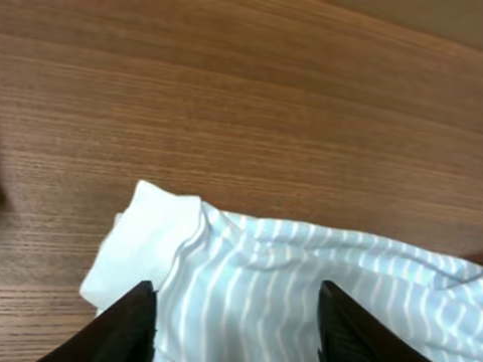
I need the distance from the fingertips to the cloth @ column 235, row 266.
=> Looks like 0.081 m.
